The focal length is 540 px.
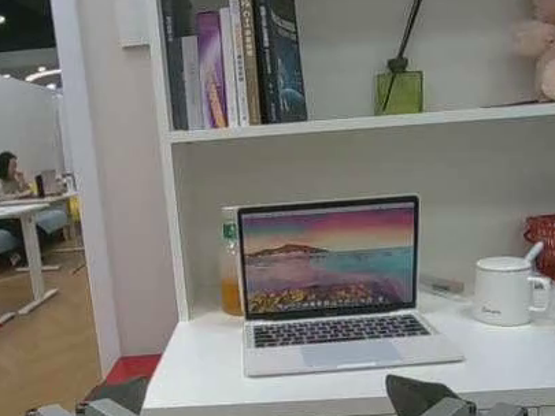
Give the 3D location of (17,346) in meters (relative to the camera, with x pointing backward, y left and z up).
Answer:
(-3.010, 1.532, -0.816)

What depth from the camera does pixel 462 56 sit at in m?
1.180

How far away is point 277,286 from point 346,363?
0.710 ft

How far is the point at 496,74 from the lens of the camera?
46.68 inches

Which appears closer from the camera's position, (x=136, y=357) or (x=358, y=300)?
(x=358, y=300)

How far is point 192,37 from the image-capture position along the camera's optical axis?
0.996 metres

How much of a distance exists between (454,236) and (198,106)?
0.630 meters

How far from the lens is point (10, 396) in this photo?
2.367 m

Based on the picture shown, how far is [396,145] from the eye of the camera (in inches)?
47.18

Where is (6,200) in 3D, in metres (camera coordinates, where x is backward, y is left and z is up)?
(-4.959, 2.563, 0.073)

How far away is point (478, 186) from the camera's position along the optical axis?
1.214m

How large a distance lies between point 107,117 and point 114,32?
176mm

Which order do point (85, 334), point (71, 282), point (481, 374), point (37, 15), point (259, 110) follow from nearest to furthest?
point (481, 374), point (259, 110), point (85, 334), point (37, 15), point (71, 282)

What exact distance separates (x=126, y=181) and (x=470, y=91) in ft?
2.498

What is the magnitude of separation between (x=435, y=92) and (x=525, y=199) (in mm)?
308

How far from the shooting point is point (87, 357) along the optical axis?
280.9 cm

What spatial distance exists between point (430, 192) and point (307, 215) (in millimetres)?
420

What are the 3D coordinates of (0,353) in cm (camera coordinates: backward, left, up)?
(-292.1, 158.7, -83.3)

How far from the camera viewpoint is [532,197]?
1.220 meters

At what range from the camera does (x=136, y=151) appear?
3.902 ft

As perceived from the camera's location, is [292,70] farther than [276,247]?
Yes

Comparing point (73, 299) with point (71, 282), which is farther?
point (71, 282)

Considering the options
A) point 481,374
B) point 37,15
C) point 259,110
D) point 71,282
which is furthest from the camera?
point 71,282
